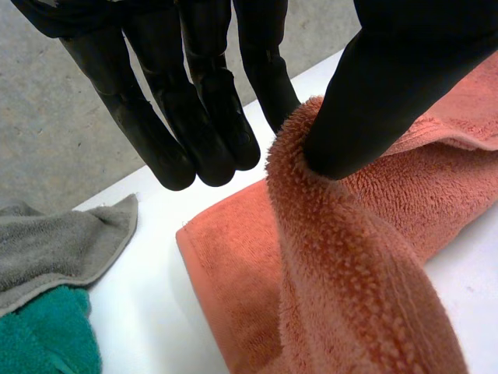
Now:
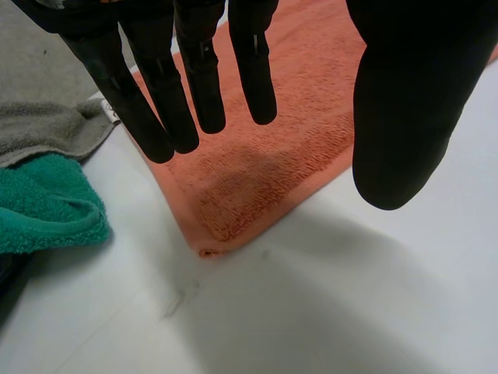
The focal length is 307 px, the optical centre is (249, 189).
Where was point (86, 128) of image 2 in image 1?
[101, 238]
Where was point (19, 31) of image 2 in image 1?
[60, 127]
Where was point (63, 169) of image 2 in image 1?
[68, 312]
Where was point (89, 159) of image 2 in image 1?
[97, 284]
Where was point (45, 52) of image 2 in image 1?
[79, 144]
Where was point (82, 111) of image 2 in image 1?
[100, 217]
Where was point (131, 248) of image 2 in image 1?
out of view
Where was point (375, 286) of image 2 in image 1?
out of view
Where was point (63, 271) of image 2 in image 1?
out of view
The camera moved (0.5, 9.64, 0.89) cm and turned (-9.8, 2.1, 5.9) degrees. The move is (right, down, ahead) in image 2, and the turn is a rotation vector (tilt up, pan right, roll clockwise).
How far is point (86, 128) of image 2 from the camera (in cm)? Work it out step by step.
Same point in image 1: (101, 238)
Lens distortion: small
Corrected for the turn = (101, 238) rotated by (9.8, -2.1, -5.9) degrees = (93, 201)
Shift in y = 201 - 128 = 73 px
Pixels from centre = 201 - 189 = 12 px
Depth = (focal length · move down - pixels from centre · move ahead) / shift = (307 · 9.64 - 12 · 0.89) / 73 = (2959.48 - 10.68) / 73 = 2948.8 / 73 = 40.4 cm
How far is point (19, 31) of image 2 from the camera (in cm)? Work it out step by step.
Same point in image 1: (60, 127)
Lens distortion: small
Corrected for the turn = (60, 127) rotated by (9.8, -2.1, -5.9) degrees = (26, 90)
Shift in y = 90 - 31 = 59 px
Pixels from centre = 90 - 189 = -99 px
Depth = (focal length · move down - pixels from centre · move ahead) / shift = (307 · 9.64 - (-99) · 0.89) / 59 = (2959.48 - (-88.11)) / 59 = 3047.59 / 59 = 51.7 cm
